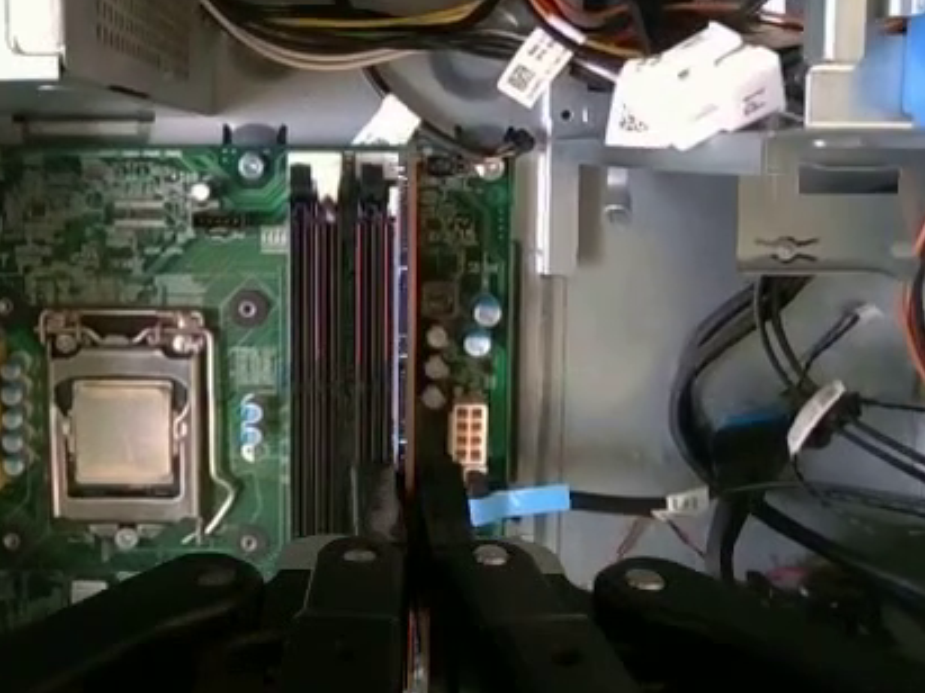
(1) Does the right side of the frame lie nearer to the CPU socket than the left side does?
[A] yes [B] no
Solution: [B]
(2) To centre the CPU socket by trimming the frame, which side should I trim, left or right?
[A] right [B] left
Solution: [A]
